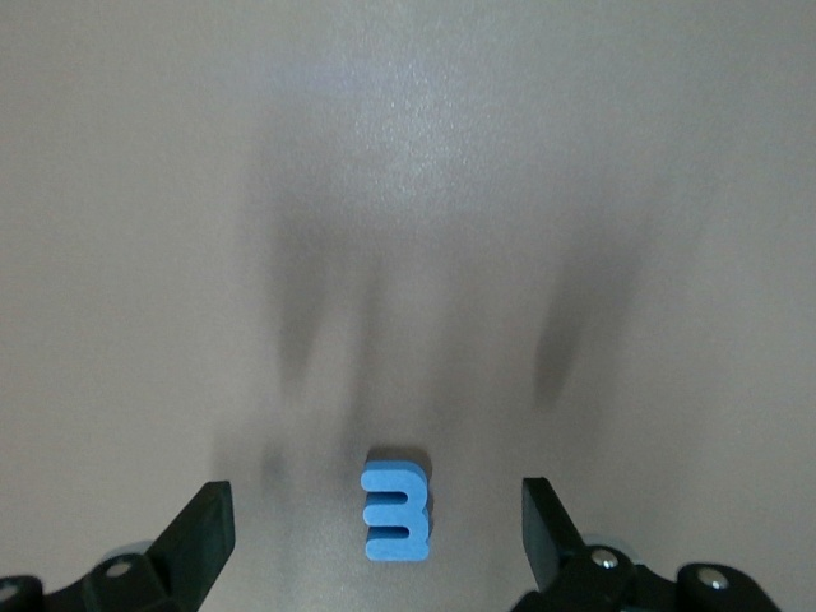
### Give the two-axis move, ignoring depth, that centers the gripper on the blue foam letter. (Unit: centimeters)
Shift 0.6 cm to the right and 1.8 cm down.

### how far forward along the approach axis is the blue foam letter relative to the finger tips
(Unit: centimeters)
1.3 cm.

